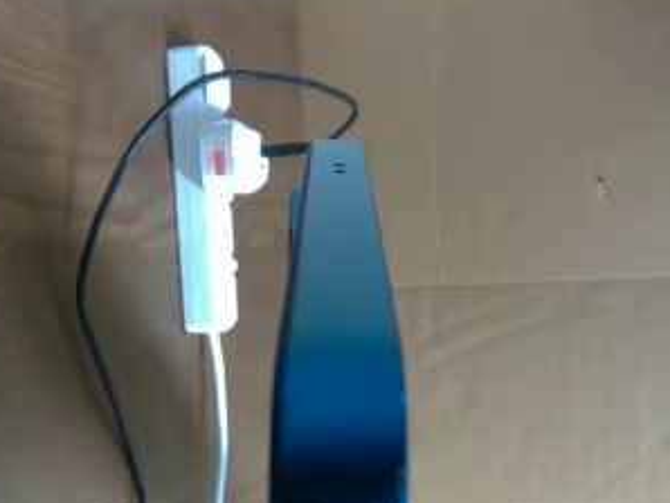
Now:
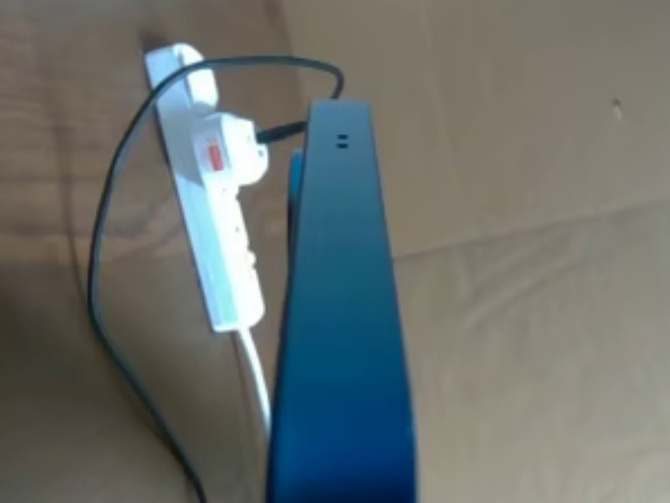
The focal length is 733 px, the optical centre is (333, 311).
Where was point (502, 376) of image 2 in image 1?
[449, 421]
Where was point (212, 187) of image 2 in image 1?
[210, 190]
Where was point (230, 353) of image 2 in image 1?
[197, 355]
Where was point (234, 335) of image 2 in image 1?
[204, 338]
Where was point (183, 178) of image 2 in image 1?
[183, 176]
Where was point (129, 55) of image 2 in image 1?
[153, 46]
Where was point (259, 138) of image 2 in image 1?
[264, 151]
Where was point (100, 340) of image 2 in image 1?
[79, 321]
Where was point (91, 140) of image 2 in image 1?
[104, 123]
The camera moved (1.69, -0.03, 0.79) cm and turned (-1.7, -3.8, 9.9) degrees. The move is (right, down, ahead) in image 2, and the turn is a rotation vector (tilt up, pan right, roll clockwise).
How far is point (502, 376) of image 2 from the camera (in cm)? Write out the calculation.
Match in image 1: (449, 421)
Lens distortion: small
With the camera's turn undone = (449, 421) rotated by (1.7, 3.8, -9.9) degrees = (514, 374)
Shift in x = 514 - 502 = 12 px
Pixels from centre = 514 - 333 = 181 px
Depth = (focal length * move right - pixels from centre * move ahead) / shift = (733 * 1.69 - 181 * 0.79) / 12 = (1238.77 - 142.99) / 12 = 1095.78 / 12 = 91.3 cm
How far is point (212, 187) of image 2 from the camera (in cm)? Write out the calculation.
Match in image 1: (210, 190)
Lens distortion: small
With the camera's turn undone = (210, 190) rotated by (1.7, 3.8, -9.9) degrees = (238, 188)
Shift in x = 238 - 212 = 26 px
Pixels from centre = 238 - 333 = -95 px
Depth = (focal length * move right - pixels from centre * move ahead) / shift = (733 * 1.69 - (-95) * 0.79) / 26 = (1238.77 - (-75.05)) / 26 = 1313.82 / 26 = 50.5 cm
